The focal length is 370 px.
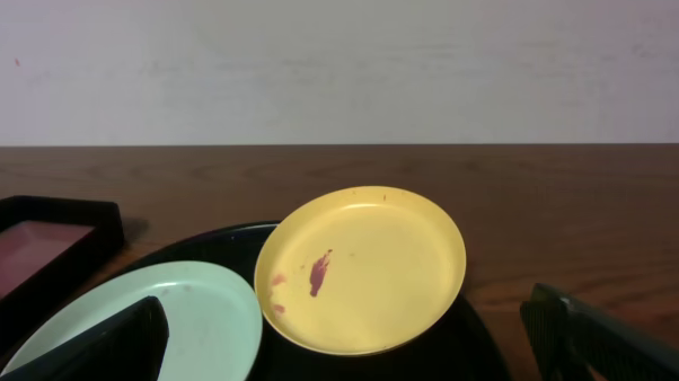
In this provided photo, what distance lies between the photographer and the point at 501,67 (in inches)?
20.76

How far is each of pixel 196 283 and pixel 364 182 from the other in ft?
0.837

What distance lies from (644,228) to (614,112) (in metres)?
0.235

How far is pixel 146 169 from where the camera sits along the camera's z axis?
1.940ft

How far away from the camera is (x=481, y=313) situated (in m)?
0.301

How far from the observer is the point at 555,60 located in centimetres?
51.3

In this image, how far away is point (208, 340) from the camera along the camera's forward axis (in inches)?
11.44

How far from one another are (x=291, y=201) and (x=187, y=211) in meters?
0.135

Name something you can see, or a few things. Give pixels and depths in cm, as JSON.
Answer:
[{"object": "yellow plate", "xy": [371, 266], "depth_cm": 33.3}]

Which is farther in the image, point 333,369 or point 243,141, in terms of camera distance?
point 243,141

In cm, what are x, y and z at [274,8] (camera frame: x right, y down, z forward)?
(-9.6, -27.0, 53.6)

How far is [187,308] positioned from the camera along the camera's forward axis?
32.1cm

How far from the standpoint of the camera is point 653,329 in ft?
0.908

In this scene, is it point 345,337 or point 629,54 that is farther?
point 629,54

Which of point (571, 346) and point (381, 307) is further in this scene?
point (381, 307)

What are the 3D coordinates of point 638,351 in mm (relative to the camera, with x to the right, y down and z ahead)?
(50, 27, 62)

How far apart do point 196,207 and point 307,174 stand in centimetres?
16.0

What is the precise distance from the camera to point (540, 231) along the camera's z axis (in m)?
0.387
